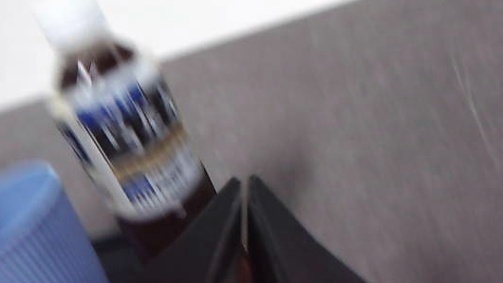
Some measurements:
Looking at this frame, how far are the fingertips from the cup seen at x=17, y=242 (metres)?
0.185
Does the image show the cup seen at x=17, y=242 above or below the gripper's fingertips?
Below.
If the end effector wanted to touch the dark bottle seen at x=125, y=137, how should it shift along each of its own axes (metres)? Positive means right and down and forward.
[-0.059, 0.029, 0.089]
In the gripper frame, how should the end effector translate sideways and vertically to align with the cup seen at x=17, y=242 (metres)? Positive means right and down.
[-0.128, 0.097]
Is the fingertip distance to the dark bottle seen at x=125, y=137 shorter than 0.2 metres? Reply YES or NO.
YES.
